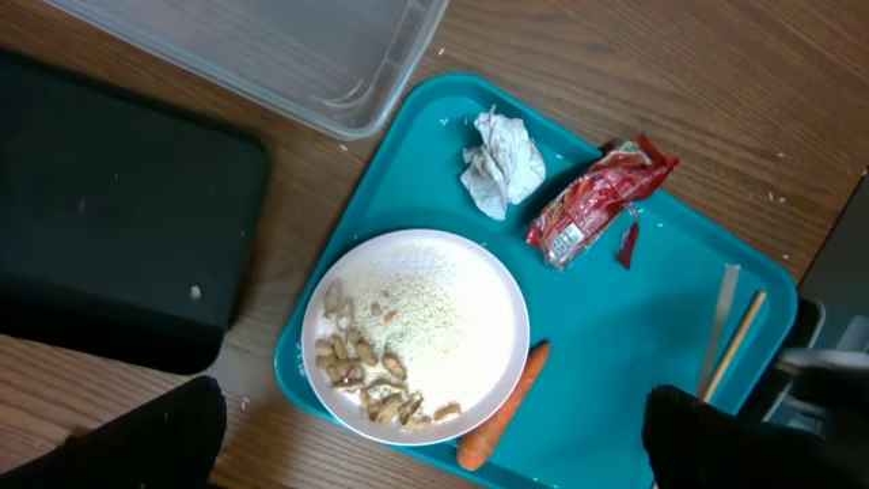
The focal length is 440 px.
[request] Which way should the red wrapper be pushed to move it toward the middle of the photo, right or left?
a: right
b: left
[reply] b: left
[request] If a vertical line through the gripper splits the frame and I delete the piece holding the red wrapper, is it the left or right piece that gets deleted?
a: right
b: left
[reply] a: right
